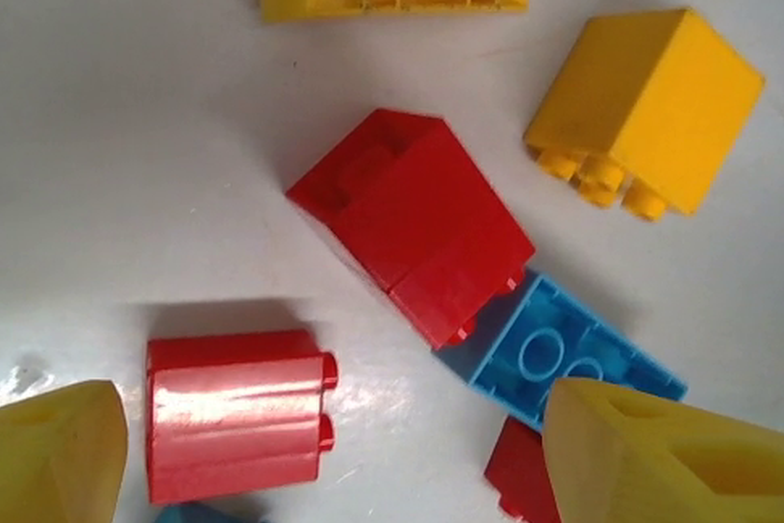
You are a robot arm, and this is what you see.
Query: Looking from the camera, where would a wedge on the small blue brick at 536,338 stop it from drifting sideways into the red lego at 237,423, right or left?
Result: left
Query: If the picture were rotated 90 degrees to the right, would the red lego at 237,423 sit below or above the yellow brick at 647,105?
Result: above
